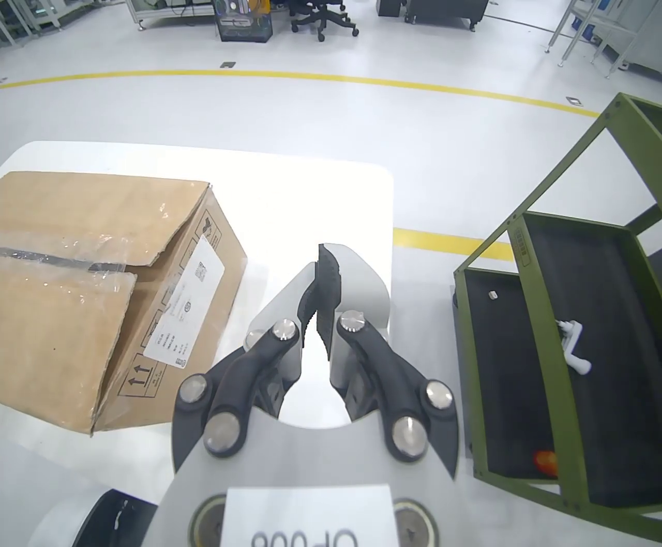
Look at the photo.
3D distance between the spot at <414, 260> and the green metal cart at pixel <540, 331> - 61.3 cm
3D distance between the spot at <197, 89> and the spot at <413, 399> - 241.9 cm
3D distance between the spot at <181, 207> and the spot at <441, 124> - 184.3 cm
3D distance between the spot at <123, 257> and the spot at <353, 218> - 33.6 cm
